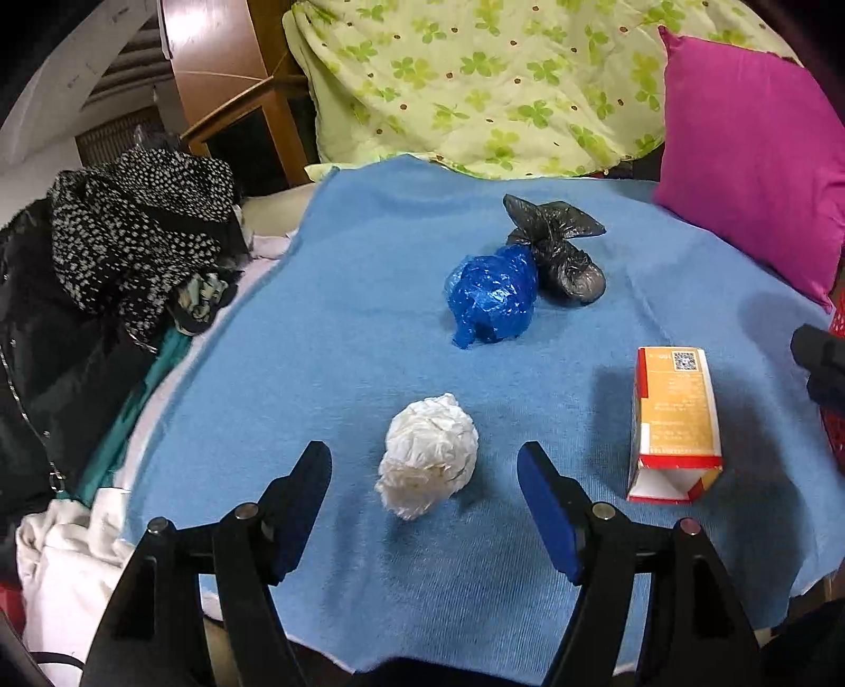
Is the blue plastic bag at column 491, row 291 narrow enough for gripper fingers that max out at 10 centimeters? yes
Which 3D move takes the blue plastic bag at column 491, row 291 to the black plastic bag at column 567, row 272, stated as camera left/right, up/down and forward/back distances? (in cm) right by 7.4 centimeters, up by 2.5 centimeters, forward by 2.1 centimeters
